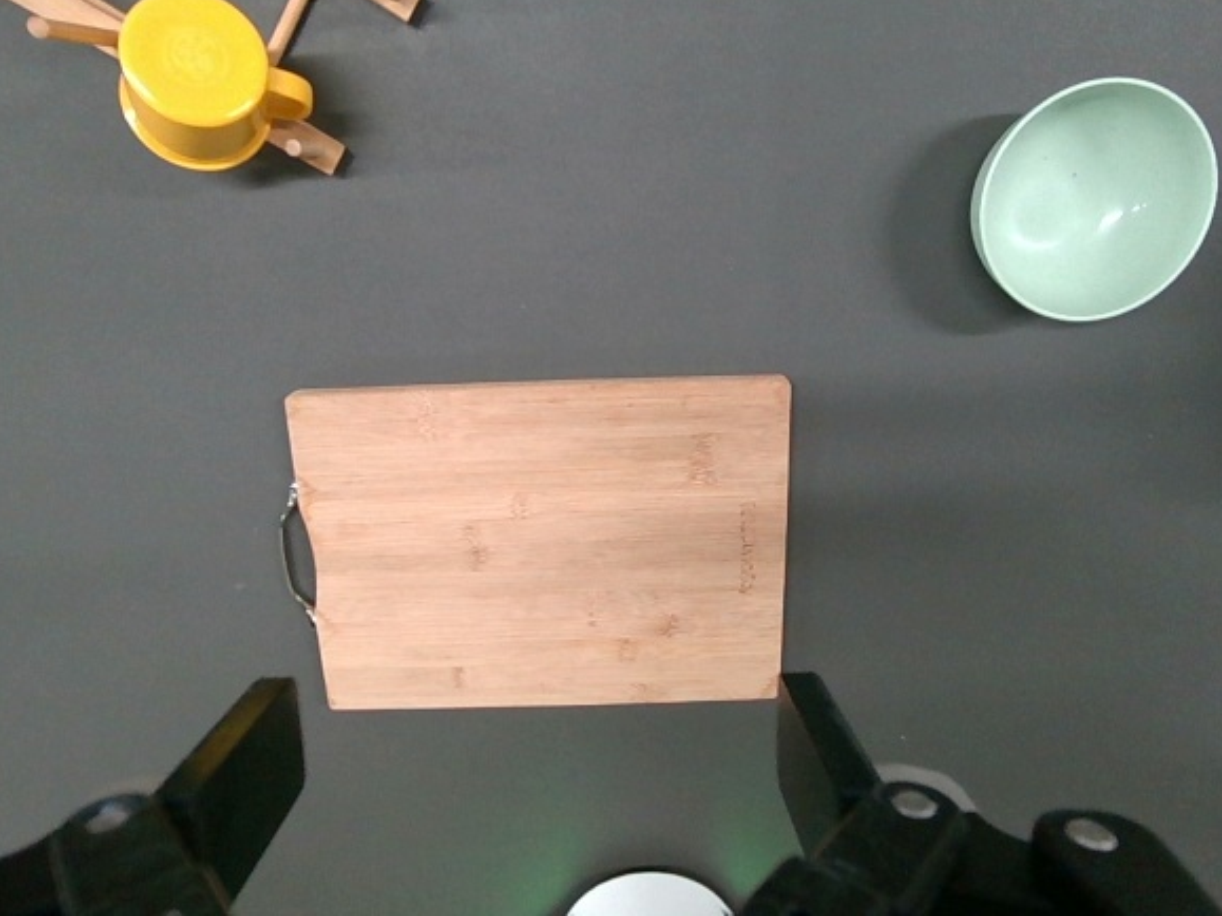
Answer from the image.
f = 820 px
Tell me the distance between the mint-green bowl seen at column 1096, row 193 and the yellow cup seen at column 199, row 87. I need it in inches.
roughly 20 inches

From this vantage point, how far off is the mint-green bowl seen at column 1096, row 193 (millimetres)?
Around 503 millimetres.

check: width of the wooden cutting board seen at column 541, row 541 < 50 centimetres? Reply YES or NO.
YES.

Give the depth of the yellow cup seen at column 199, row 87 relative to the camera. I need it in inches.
The camera is 16 inches from the yellow cup seen at column 199, row 87.

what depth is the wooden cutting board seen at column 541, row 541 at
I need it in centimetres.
56 centimetres.

